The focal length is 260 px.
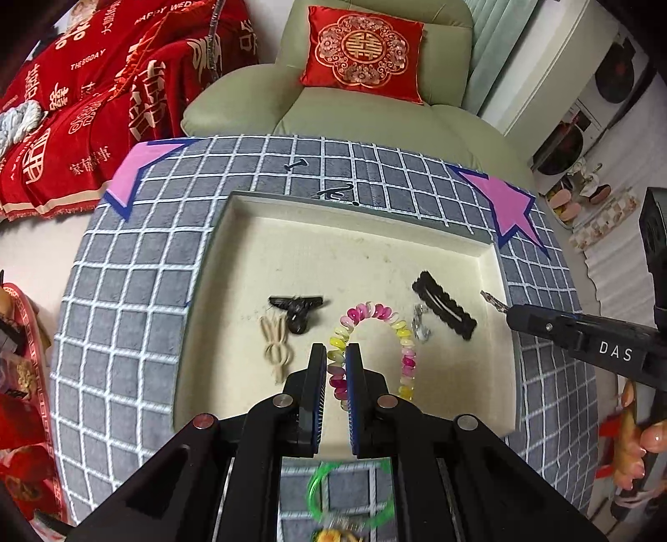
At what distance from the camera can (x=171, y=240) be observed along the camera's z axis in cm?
21.8

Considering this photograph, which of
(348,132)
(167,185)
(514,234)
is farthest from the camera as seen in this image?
(348,132)

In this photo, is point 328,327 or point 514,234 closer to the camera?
point 328,327

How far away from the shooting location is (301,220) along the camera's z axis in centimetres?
24.9

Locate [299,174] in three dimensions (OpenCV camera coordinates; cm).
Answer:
(-4.4, -13.3, 28.5)

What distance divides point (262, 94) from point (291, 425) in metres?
0.679

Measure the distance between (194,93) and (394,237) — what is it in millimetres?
692

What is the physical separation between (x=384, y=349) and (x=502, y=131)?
1184 millimetres

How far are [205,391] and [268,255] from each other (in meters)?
0.130

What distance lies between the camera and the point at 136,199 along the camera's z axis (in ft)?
0.749

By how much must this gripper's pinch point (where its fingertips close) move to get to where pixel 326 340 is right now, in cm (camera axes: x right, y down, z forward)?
(-0.8, 1.0, 7.5)

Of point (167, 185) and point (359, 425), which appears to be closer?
point (359, 425)

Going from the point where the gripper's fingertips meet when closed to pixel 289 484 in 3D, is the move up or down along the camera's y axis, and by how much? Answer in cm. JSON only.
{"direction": "down", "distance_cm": 11.9}

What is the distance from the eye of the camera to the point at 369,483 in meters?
0.163

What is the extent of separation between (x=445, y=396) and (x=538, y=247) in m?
0.327

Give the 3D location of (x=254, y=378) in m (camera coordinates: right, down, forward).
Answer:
(-0.063, 0.072, 0.182)

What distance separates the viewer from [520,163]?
56.4 centimetres

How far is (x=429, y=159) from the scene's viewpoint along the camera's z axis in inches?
14.01

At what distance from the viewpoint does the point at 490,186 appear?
14.47 inches

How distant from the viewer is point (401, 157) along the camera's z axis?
340mm

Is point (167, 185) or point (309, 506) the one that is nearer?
point (309, 506)

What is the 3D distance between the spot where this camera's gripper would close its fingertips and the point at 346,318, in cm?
1.8

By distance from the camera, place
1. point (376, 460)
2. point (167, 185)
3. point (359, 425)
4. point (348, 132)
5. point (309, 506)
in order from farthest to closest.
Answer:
point (348, 132) → point (167, 185) → point (376, 460) → point (309, 506) → point (359, 425)

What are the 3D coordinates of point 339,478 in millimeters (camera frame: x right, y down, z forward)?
(3, 153, 162)

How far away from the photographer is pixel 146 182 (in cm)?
24.2

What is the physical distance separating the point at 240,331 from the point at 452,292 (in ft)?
0.690

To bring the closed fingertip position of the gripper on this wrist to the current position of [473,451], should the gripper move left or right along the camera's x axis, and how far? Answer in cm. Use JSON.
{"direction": "right", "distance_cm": 3.6}
